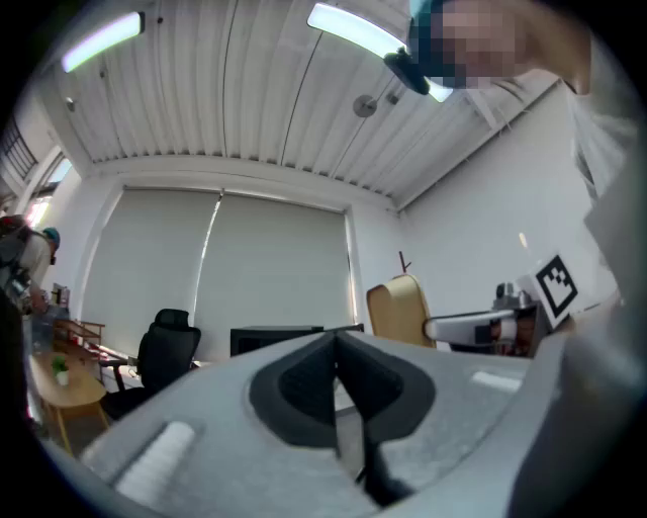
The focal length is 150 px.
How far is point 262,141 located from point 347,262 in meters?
1.86

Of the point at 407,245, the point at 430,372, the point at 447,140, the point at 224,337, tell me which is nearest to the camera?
the point at 430,372

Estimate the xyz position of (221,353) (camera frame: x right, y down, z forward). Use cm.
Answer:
(-101.0, 92.3, 114.5)

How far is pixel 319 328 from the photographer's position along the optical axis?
581mm

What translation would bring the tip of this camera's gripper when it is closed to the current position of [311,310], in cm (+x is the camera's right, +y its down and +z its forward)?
(-18.3, 53.8, 153.7)

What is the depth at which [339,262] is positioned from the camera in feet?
6.57

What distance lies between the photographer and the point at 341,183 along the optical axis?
6.979 feet

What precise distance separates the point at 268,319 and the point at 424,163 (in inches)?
113.65

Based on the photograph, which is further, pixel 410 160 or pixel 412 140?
pixel 410 160

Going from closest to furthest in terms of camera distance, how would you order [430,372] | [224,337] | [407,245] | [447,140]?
[430,372] < [224,337] < [447,140] < [407,245]

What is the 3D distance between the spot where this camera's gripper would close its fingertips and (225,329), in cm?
164.4

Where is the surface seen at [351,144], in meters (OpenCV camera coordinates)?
(0.287, -1.373, 1.594)

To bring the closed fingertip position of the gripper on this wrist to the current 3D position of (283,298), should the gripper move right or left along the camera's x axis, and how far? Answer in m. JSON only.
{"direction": "left", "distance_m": 0.480}

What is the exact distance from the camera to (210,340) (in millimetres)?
1143

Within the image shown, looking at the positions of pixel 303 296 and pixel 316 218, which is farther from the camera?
pixel 316 218

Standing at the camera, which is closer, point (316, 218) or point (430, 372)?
point (430, 372)

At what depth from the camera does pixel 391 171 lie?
1984 mm

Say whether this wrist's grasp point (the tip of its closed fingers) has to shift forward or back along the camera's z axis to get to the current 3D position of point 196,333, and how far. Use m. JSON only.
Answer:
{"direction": "forward", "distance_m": 0.844}

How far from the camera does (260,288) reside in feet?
4.98

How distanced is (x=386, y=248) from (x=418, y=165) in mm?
1346

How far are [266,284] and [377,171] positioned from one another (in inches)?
83.84

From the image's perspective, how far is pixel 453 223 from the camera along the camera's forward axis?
174.1 centimetres

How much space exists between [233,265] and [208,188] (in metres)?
1.12

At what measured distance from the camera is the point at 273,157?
1700 mm

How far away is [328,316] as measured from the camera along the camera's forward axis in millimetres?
1687

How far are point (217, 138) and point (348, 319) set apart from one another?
2.68 metres

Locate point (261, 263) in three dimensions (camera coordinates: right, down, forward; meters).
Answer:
(-0.733, 0.070, 1.608)
